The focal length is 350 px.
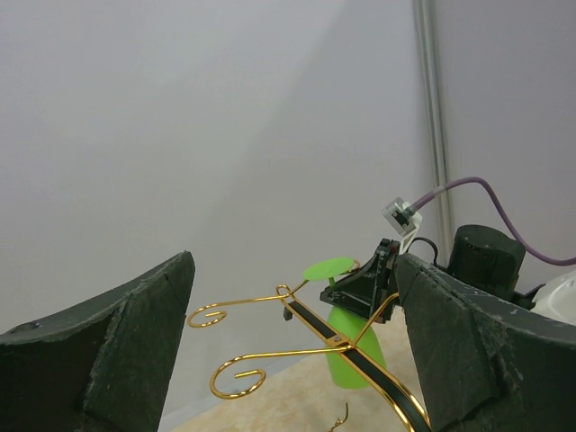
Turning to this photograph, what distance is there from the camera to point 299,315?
41.1cm

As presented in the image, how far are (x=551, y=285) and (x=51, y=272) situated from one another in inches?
27.06

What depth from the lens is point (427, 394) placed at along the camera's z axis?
11.4 cm

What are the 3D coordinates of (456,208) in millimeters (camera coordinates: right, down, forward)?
(429, -21, 917)

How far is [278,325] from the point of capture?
2.533 feet

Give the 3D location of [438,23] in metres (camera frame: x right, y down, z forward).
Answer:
(0.344, -0.454, 0.821)

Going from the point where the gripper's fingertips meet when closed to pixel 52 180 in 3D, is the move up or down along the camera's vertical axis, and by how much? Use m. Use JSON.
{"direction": "up", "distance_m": 0.076}

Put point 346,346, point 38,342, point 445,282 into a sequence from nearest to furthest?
point 38,342 < point 445,282 < point 346,346

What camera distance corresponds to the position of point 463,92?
0.811 metres

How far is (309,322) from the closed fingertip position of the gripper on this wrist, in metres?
0.261

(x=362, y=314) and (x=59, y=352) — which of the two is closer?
(x=59, y=352)

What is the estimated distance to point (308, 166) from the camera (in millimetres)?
756

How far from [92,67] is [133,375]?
0.599m

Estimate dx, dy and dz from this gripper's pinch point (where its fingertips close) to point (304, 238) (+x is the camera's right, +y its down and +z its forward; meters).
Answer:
(0.025, 0.030, 0.626)

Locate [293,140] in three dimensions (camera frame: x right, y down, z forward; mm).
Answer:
(2, -158, 733)

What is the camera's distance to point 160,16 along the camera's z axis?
58.4 centimetres

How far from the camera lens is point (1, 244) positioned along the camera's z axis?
1.725 feet

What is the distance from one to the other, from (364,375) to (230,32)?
0.612 meters

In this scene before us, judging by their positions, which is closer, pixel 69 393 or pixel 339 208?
pixel 69 393

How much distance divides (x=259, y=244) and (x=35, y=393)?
2.185 feet

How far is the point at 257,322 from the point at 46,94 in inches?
21.78

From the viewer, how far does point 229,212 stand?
688mm

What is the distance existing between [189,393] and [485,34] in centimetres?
96.1

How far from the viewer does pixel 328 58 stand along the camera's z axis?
0.745 m

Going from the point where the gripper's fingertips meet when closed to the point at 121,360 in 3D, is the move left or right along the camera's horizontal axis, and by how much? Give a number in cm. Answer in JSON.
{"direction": "left", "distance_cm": 4.4}

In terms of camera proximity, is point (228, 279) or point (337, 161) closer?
point (228, 279)

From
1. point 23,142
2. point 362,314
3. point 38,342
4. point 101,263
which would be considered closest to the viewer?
point 38,342
